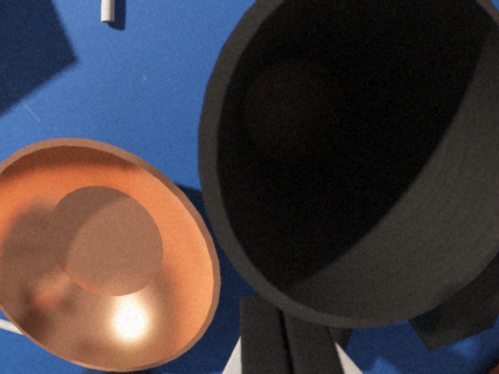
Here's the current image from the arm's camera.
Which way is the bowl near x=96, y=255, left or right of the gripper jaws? Left, no doubt.
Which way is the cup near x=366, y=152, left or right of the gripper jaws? Right, no doubt.
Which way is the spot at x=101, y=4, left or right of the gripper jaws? Left, no doubt.
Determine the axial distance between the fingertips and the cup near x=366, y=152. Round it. It's 5 centimeters.
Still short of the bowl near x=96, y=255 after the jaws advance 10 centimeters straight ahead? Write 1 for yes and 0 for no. 0
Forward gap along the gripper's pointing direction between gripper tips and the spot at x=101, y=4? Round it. The spot at x=101, y=4 is 7 centimeters ahead.
